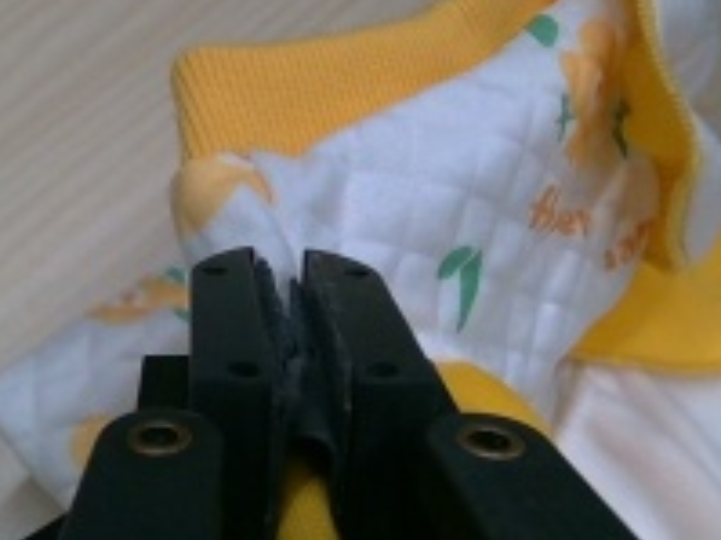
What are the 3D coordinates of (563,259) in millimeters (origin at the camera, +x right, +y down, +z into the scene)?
(38, -2, 163)

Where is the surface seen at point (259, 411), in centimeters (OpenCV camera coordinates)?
(-1.0, 1.4, 7.5)

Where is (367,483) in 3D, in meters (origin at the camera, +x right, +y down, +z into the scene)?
(0.000, 0.021, 0.079)

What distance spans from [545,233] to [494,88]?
0.033 meters

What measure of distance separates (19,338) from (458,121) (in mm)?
127

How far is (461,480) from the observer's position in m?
0.067

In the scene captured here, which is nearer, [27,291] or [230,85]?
[230,85]

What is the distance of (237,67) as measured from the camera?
0.126 meters

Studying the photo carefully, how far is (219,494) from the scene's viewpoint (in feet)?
0.203

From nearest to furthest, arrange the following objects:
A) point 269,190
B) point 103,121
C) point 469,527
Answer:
1. point 469,527
2. point 269,190
3. point 103,121

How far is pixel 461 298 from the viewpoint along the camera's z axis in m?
0.140

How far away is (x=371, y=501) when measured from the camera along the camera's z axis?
0.079 metres

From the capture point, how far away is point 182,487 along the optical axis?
6.2 centimetres

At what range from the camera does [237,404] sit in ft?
0.247

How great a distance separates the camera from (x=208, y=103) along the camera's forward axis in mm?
124

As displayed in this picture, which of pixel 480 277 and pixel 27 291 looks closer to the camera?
pixel 480 277

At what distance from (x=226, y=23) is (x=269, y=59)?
162 mm

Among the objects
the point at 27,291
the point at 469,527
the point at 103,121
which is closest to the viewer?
the point at 469,527

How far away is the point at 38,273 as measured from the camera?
0.203 metres

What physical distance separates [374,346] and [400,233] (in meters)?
0.040

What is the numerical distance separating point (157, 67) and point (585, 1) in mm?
150

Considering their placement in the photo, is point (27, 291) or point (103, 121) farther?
point (103, 121)
